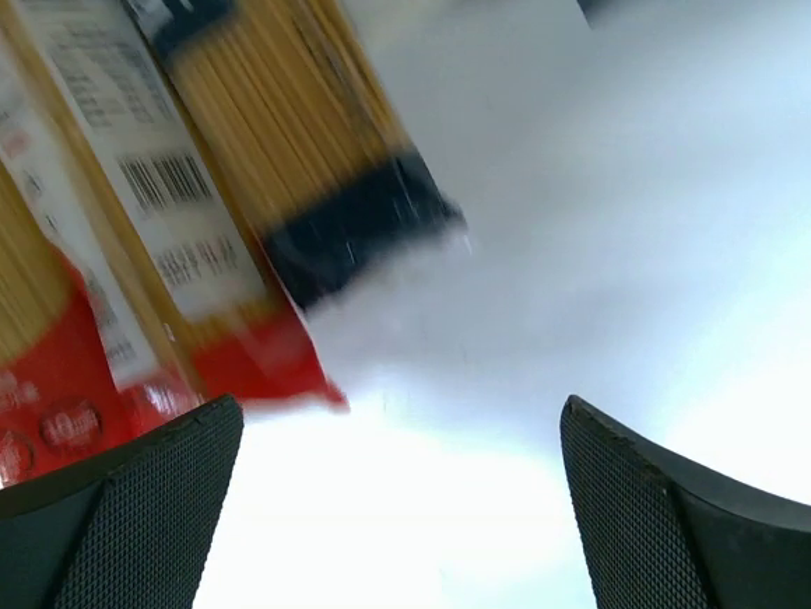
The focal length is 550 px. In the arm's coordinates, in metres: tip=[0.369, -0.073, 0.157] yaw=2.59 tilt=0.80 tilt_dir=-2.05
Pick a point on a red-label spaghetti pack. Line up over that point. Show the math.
Red-label spaghetti pack: at (127, 266)
Where the gripper would land: (431, 348)
Error right in the image: about -0.095 m
Error up in the image: about 0.039 m
Image right, in the arm's axes = (cos(yaw), sin(yaw)) = (cos(2.59), sin(2.59)) = (-0.852, 0.524)
Image up, in the arm's axes = (-sin(yaw), cos(yaw)) = (-0.524, -0.852)
Move = error right * image right + error up * image up = -0.095 * (-0.852, 0.524) + 0.039 * (-0.524, -0.852) = (0.061, -0.083) m
Goal = tip + move = (0.369, -0.073) + (0.061, -0.083) = (0.430, -0.156) m
Length of the move = sqrt(0.061^2 + (-0.083)^2) = 0.103 m
Already lined up (within 0.02 m)? 0.103 >= 0.02, so no
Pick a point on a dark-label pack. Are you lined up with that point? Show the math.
Dark-label pack: at (306, 154)
Where the gripper would land: (431, 348)
Error right in the image: about -0.037 m
Error up in the image: about 0.077 m
Image right, in the arm's axes = (cos(yaw), sin(yaw)) = (cos(2.59), sin(2.59)) = (-0.852, 0.524)
Image up, in the arm's axes = (-sin(yaw), cos(yaw)) = (-0.524, -0.852)
Move = error right * image right + error up * image up = -0.037 * (-0.852, 0.524) + 0.077 * (-0.524, -0.852) = (-0.009, -0.085) m
Goal = tip + move = (0.369, -0.073) + (-0.009, -0.085) = (0.360, -0.158) m
Length of the move = sqrt((-0.009)^2 + (-0.085)^2) = 0.085 m
Lined up (within 0.02 m)? 0.085 >= 0.02, so no
